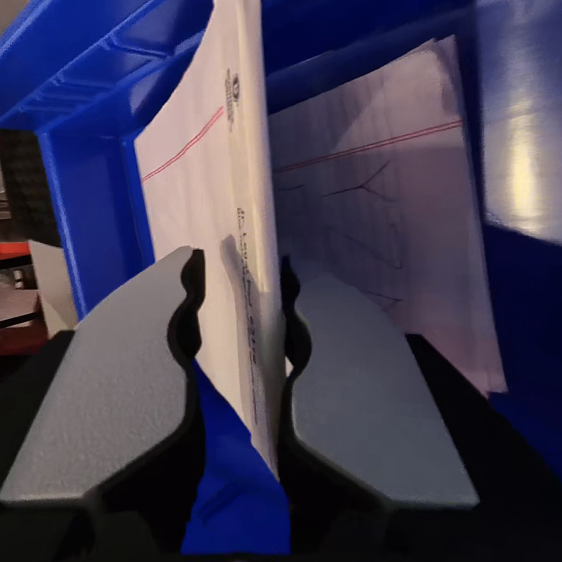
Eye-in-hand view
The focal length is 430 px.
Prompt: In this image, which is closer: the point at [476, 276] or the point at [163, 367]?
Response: the point at [163, 367]

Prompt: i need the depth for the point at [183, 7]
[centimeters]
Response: 13.4 cm

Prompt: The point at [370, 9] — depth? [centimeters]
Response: 15.0 cm

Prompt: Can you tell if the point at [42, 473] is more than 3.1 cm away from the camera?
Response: yes

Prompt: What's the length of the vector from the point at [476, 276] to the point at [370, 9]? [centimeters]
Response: 9.8 cm

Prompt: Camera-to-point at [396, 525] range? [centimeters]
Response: 6.2 cm

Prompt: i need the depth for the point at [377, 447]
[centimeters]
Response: 7.0 cm

